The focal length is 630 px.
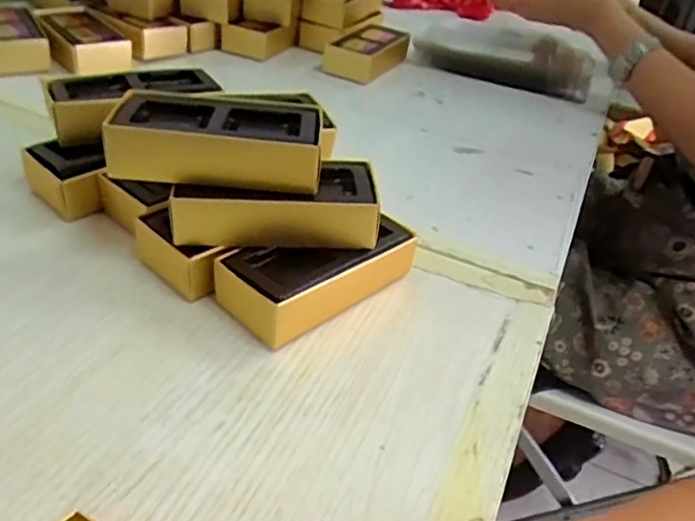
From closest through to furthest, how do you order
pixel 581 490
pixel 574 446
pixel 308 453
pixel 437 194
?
pixel 308 453 < pixel 437 194 < pixel 574 446 < pixel 581 490

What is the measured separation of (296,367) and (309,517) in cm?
8.9

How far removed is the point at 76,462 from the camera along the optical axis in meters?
0.28

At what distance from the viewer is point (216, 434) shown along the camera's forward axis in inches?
11.76

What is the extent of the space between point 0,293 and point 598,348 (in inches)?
24.28

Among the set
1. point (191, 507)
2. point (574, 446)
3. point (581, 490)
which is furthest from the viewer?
point (581, 490)

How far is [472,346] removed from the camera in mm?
370

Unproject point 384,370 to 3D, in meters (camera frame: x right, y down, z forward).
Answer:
(0.020, 0.060, 0.345)

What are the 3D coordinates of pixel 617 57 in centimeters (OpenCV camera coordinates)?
(27.9, -21.0, 65.5)

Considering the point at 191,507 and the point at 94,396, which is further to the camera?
the point at 94,396

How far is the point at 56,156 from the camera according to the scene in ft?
1.36

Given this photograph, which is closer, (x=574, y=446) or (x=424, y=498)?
(x=424, y=498)

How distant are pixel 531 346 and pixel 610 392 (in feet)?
1.43

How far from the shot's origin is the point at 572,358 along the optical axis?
2.467 ft

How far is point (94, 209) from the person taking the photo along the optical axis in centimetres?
42.3

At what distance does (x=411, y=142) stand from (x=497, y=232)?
0.506 ft

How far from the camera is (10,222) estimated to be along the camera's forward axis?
41.3 centimetres

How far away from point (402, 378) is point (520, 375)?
69 millimetres

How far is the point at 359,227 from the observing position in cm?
36.1

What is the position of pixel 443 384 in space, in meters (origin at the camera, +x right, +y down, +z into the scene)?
(0.052, 0.067, 0.345)

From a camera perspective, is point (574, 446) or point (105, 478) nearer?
point (105, 478)

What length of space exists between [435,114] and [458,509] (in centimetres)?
44.6

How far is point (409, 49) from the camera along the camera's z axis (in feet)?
2.50
